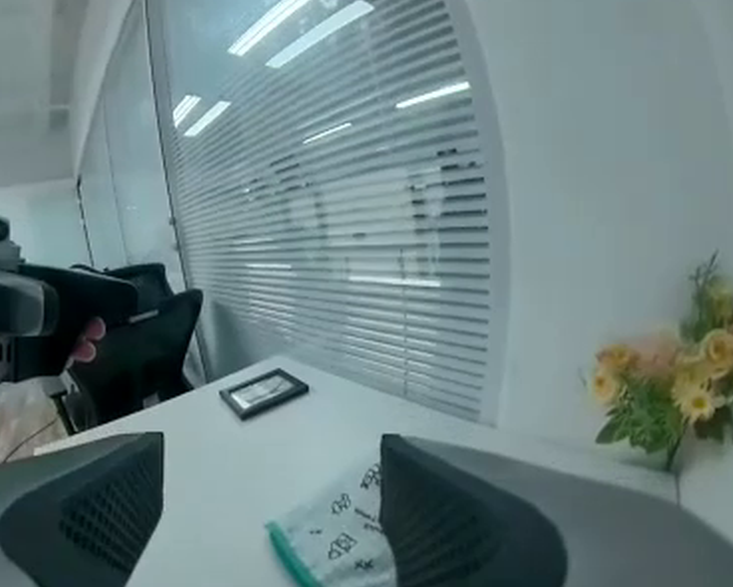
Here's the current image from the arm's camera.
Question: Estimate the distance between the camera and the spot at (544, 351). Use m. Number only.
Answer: 0.408

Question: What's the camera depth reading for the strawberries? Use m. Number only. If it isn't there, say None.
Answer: None

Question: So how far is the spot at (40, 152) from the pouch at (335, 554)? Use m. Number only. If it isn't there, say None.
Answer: 5.307

